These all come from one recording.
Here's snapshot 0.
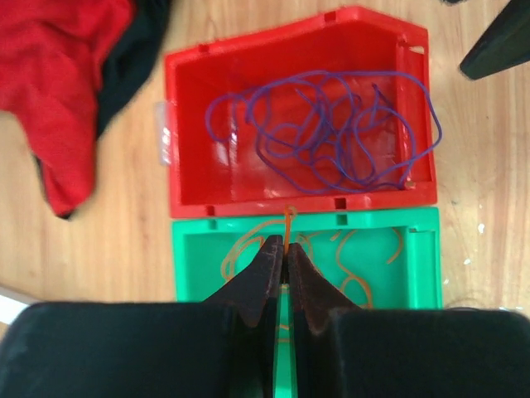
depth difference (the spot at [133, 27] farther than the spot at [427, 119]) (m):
0.109
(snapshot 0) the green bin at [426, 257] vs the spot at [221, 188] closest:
green bin at [426, 257]
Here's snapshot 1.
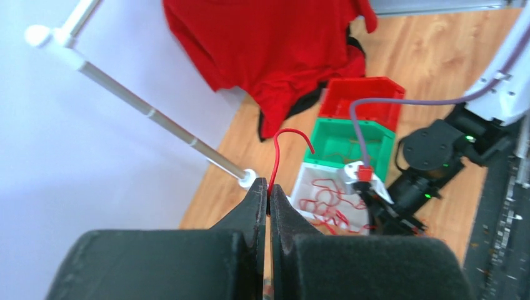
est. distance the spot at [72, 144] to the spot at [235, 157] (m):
0.422
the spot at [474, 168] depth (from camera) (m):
0.539
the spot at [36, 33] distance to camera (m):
0.340
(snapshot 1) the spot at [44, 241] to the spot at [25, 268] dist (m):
0.060
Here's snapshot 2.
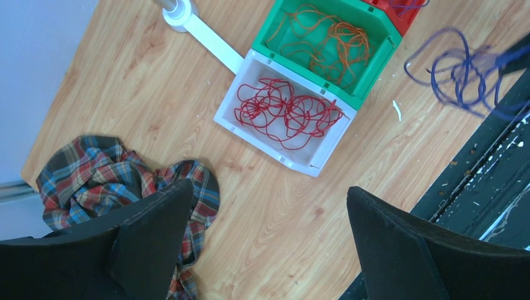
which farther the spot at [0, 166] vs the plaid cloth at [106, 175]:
spot at [0, 166]
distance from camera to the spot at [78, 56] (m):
0.556
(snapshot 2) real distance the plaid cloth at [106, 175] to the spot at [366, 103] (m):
0.475
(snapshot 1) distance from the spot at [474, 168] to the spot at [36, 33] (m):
0.762
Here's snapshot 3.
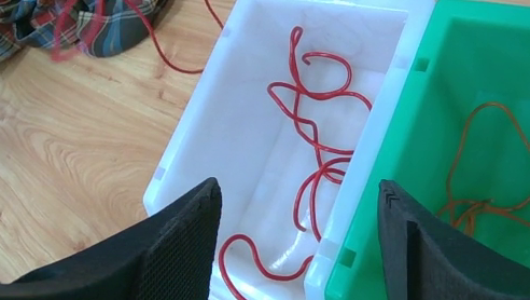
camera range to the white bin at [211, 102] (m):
0.268
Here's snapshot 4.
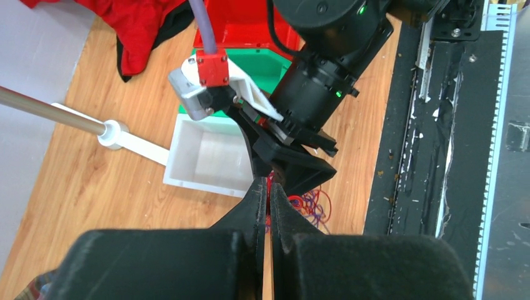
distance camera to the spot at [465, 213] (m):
0.393
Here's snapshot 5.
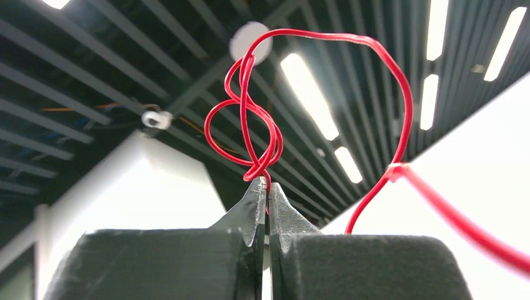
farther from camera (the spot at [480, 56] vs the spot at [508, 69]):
spot at [508, 69]
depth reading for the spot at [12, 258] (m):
1.464
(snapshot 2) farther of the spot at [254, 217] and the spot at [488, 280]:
spot at [254, 217]
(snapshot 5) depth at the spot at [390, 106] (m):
2.749
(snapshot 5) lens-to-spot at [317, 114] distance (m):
2.221
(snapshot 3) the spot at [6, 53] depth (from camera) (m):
0.547
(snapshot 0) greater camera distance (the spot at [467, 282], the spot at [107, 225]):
spot at [107, 225]
